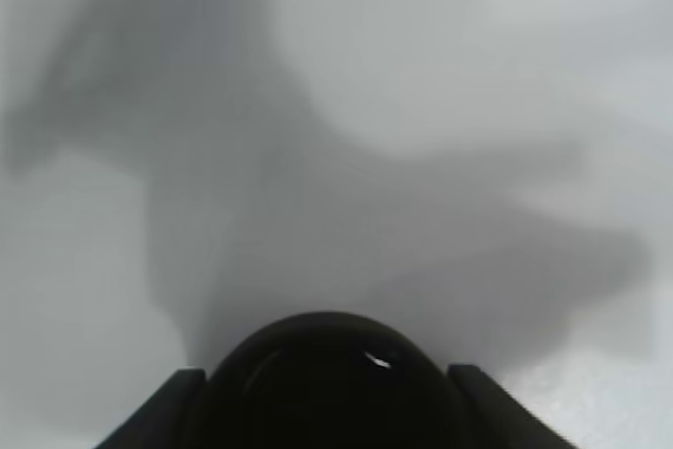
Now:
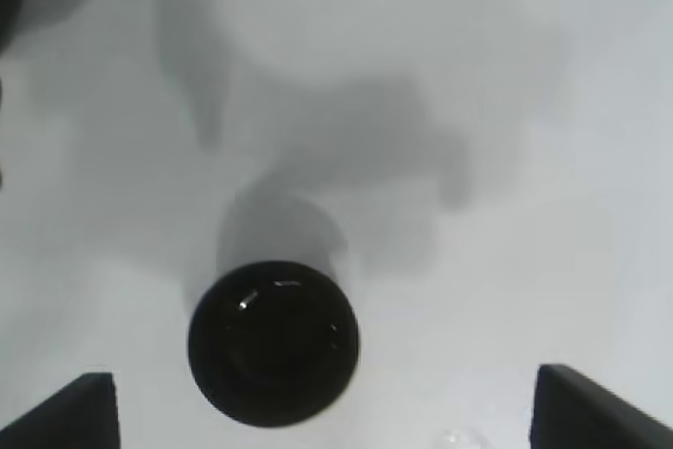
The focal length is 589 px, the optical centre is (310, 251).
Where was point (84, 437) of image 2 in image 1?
on the gripper
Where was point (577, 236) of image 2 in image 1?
out of view
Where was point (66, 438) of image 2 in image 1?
on the gripper
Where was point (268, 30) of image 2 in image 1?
out of view
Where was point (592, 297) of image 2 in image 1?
out of view
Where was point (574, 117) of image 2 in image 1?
out of view
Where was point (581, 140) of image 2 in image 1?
out of view
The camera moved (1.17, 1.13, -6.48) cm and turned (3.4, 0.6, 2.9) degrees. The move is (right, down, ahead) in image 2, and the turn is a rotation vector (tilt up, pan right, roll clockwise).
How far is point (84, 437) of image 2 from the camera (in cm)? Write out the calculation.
Same point in image 1: it moves with the camera, so can't triangulate
Estimated depth ≈ 10.4 cm
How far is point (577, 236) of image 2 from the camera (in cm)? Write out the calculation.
Same point in image 1: out of view, so can't triangulate
Estimated depth ≈ 23.2 cm
